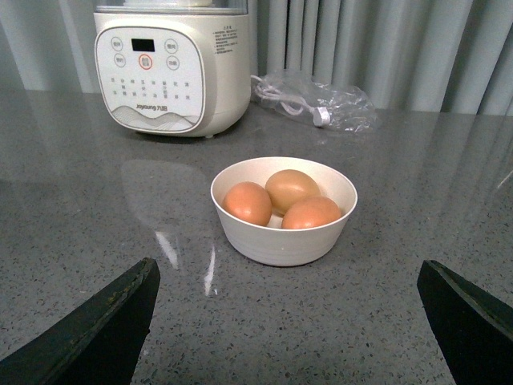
* **fingertip proximity the egg at x=246, y=200 or the white bowl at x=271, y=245:** the white bowl
